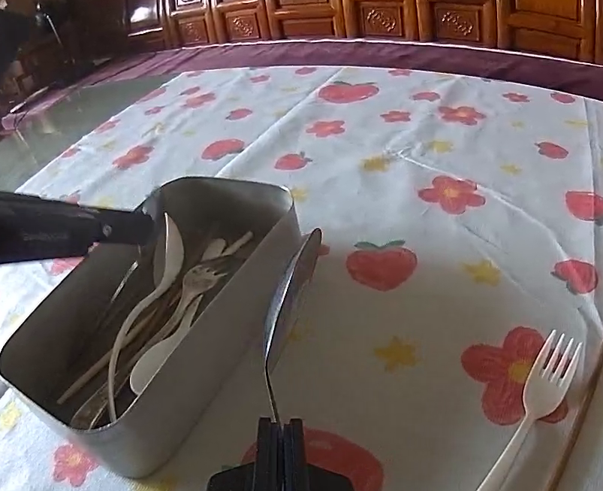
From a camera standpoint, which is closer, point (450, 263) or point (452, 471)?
point (452, 471)

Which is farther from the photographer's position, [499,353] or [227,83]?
[227,83]

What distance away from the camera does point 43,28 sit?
5.090 ft

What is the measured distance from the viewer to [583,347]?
0.24 metres

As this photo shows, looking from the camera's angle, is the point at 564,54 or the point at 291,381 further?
the point at 564,54

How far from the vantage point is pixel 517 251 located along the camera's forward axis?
1.033 feet

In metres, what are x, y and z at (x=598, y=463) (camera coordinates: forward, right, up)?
(0.184, 0.157, -0.105)

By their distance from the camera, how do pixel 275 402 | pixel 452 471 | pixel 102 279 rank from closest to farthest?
pixel 452 471 < pixel 275 402 < pixel 102 279

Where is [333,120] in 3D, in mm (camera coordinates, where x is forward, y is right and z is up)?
(529, 37, 147)

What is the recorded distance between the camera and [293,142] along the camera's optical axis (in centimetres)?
49.8

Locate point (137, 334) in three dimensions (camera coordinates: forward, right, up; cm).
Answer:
(28.3, -10.6, -5.6)

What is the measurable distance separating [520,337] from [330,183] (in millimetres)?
223

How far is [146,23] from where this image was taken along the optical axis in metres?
1.65

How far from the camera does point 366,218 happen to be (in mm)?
371

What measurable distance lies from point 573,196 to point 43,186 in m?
0.62

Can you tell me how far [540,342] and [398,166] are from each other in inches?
8.84

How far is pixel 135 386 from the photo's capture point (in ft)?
0.79

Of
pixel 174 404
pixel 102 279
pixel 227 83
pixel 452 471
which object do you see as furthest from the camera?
pixel 227 83

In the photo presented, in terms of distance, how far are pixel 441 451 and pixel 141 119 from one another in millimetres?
634

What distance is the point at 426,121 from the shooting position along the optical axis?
495mm

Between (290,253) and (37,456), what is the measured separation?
21.6cm

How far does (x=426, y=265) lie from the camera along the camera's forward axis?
317 millimetres

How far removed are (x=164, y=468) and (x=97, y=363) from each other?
0.10 metres
